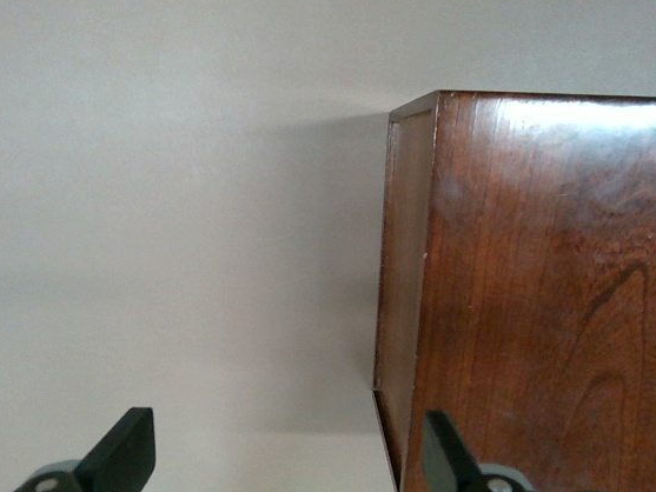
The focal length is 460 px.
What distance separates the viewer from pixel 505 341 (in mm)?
347

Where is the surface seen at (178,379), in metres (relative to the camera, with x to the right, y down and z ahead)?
(-0.193, 0.173, 0.578)

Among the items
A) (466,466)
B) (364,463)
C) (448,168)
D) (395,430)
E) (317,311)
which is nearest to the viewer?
(466,466)

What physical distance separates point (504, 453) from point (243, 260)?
13.42 inches

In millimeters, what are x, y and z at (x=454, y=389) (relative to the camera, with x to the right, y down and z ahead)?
(98, 112, 354)

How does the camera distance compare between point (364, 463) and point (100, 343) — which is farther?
point (364, 463)

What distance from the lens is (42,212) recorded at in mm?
531

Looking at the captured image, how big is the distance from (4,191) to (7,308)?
147 millimetres

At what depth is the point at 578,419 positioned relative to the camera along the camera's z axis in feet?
1.189

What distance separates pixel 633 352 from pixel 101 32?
591mm

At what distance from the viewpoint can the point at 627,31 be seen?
1.658ft

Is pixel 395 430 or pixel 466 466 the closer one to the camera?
pixel 466 466

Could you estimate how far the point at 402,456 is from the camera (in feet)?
1.292

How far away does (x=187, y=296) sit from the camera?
55.6cm

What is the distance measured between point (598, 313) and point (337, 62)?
1.167 feet

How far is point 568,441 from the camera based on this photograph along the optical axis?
14.43 inches

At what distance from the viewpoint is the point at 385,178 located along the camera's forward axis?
0.527 m

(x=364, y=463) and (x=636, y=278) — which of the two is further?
(x=364, y=463)

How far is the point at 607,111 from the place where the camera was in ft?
1.034

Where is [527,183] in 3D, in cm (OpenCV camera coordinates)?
(13.9, -4.4, 32.3)

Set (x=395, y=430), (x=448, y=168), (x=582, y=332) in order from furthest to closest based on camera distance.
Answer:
(x=395, y=430), (x=582, y=332), (x=448, y=168)

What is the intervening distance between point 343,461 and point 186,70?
528mm

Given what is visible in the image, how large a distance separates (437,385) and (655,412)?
0.583 feet
